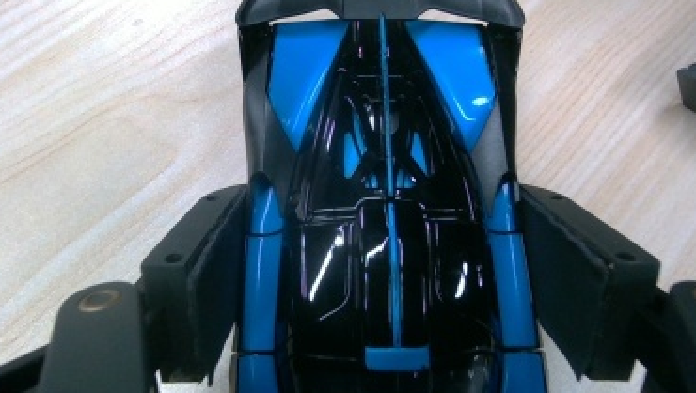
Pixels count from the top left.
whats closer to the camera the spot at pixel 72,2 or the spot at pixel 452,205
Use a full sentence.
The nearer to the camera, of the spot at pixel 72,2 and the spot at pixel 452,205, is the spot at pixel 452,205.
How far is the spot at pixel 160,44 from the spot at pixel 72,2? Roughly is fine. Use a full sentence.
The spot at pixel 72,2 lies at a distance from the spot at pixel 160,44 of about 4 cm.
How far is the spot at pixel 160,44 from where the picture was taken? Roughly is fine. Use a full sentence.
The camera sees the spot at pixel 160,44 at a depth of 13 cm.
